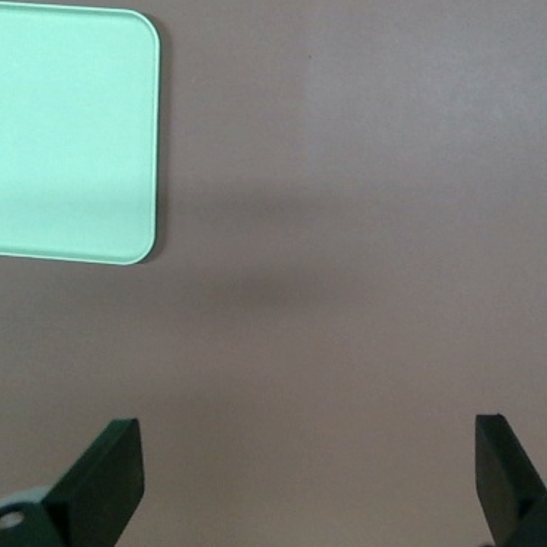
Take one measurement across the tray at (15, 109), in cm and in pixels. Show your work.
Real size ≈ 26.9 cm
Opposite edges: (5, 254), (21, 3)
Apparent size = √((21 − 5)² + (254 − 3)²) = 252 px
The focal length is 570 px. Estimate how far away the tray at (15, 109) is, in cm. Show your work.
Depth = focal length × real size ÷ apparent size = 570 × 26.9 ÷ 252 = 60.8 cm
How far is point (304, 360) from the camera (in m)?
0.630
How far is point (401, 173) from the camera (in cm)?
59.6
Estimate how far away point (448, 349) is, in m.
0.622
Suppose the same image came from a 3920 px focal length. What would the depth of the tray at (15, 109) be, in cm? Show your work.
Depth = focal length × real size ÷ apparent size = 3920 × 26.9 ÷ 252 = 418.4 cm
